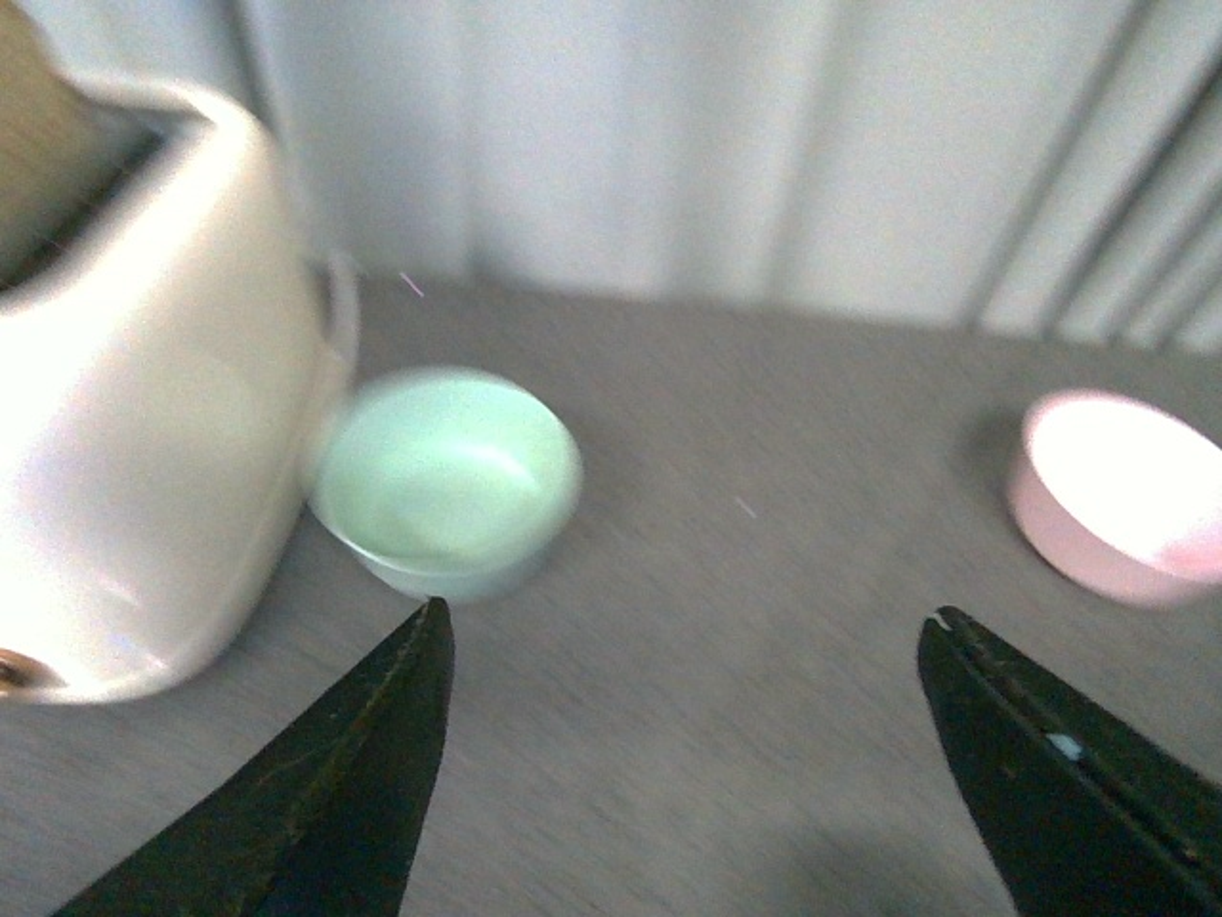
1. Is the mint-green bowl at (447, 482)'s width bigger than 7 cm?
yes
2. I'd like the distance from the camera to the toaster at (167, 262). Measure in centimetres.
26.6 cm
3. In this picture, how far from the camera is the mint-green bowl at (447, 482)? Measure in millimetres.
412 mm
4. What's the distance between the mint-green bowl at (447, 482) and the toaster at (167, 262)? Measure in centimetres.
17.9 cm
